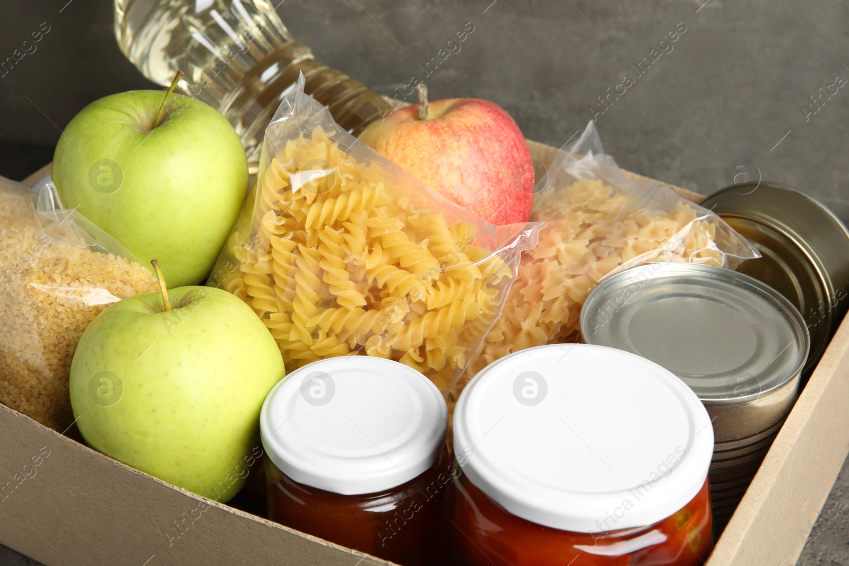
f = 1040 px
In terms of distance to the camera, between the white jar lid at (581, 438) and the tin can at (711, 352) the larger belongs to the tin can.
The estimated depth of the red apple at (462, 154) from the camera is 43.4 cm.
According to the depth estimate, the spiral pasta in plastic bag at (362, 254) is 39.0 cm from the camera.
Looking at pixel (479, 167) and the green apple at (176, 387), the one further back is pixel (479, 167).
